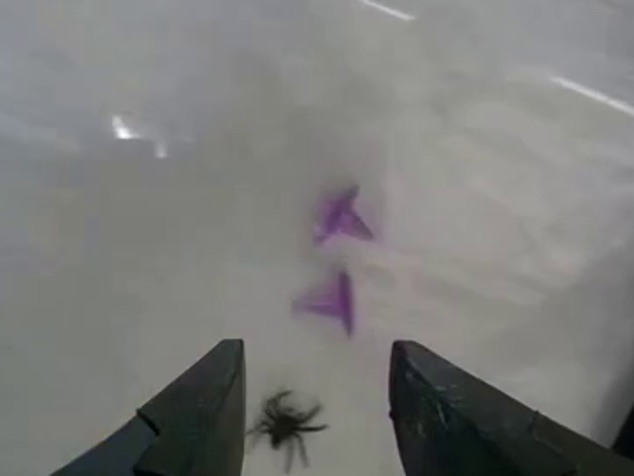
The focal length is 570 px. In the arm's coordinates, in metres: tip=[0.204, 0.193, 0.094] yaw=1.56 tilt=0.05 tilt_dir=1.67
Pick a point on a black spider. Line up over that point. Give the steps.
Black spider: pixel (285, 424)
Going straight down, the gripper lands at: (293, 234)
Gap right in the picture ~ -0.002 m
Gap up in the picture ~ -0.075 m
Picture right, in the arm's axes = (cos(yaw), sin(yaw)) = (cos(1.56), sin(1.56)) = (0.011, 1.000)
Picture up, in the arm's axes = (-sin(yaw), cos(yaw)) = (-1.000, 0.011)
Move = gap right * picture right + gap up * picture up = -0.002 * (0.011, 1.000) + (-0.075) * (-1.000, 0.011) = (0.075, -0.003) m
New position = tip + move = (0.204, 0.193) + (0.075, -0.003) = (0.279, 0.190) m
Distance to move = sqrt(0.075**2 + (-0.003)**2) = 0.075 m
Lined up to begin with (within 0.02 m)? 0.075 >= 0.02, so no
